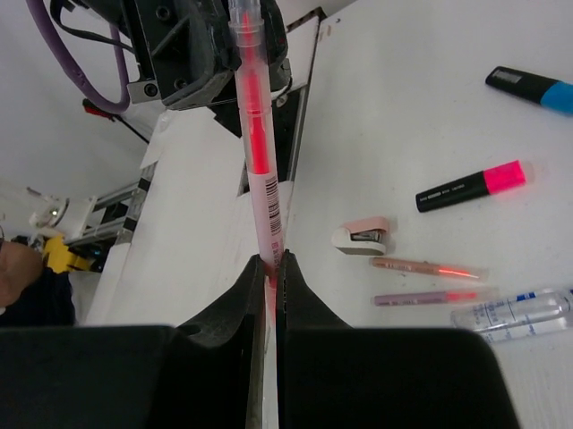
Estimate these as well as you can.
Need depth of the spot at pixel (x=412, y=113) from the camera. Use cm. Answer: Looks like 46.7 centimetres.
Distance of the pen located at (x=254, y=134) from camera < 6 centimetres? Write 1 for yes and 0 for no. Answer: 0
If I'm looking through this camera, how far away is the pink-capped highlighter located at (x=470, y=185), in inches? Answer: Estimated at 14.2 inches.
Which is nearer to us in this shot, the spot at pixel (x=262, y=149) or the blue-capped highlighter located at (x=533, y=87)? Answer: The spot at pixel (x=262, y=149), by the look of it.
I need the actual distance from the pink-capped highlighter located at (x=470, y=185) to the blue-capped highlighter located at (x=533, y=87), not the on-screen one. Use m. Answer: About 0.120 metres.
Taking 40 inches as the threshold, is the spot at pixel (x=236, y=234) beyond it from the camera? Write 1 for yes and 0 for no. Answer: 0
